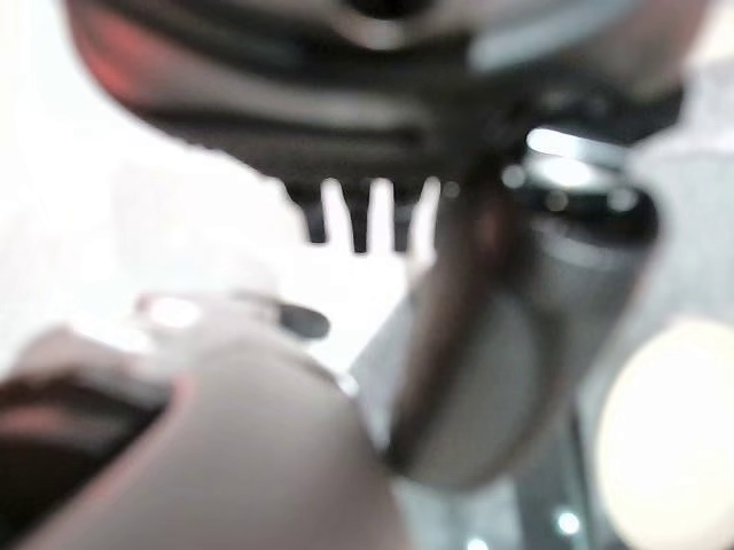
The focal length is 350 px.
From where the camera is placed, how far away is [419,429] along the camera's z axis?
7.5cm

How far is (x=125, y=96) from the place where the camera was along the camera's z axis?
52 millimetres

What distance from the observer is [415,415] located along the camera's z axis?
0.074m

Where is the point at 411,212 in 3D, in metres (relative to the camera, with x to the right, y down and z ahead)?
(0.010, -0.028, 0.125)

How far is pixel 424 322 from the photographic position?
6.7 centimetres

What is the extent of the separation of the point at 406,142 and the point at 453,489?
7.3cm

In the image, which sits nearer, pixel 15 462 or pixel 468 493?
pixel 468 493

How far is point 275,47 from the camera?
39 mm

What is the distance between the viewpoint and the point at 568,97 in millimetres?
44

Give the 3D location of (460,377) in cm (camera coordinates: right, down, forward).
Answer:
(1.3, 1.5, 6.0)

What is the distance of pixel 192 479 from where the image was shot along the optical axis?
2.03 inches

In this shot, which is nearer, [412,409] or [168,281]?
[412,409]

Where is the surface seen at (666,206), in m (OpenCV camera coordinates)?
(0.224, -0.066, 0.276)

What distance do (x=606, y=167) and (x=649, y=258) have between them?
0.044 ft

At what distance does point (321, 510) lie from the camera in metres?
0.061

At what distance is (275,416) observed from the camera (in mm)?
74

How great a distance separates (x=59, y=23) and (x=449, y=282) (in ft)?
2.279

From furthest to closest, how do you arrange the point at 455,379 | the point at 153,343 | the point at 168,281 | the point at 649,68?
1. the point at 168,281
2. the point at 153,343
3. the point at 455,379
4. the point at 649,68

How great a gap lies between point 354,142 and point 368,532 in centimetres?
7.2

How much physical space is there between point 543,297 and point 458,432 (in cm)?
3.8

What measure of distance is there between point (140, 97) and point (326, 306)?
1.759ft

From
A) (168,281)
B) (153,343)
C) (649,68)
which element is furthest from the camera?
(168,281)

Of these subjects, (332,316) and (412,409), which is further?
(332,316)
